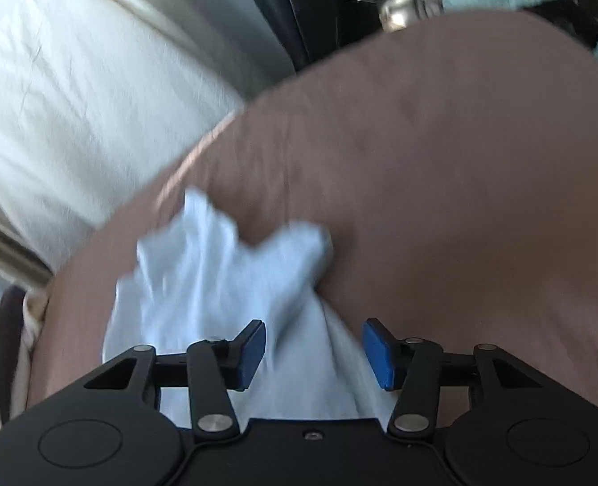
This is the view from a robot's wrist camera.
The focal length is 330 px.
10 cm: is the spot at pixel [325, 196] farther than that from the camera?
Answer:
yes
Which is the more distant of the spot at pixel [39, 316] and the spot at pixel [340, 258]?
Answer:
The spot at pixel [39, 316] lies farther out.
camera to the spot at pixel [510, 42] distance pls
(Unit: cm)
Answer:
The spot at pixel [510, 42] sits about 24.6 cm away.
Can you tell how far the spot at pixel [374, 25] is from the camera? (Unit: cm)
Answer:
62.3 cm or so.
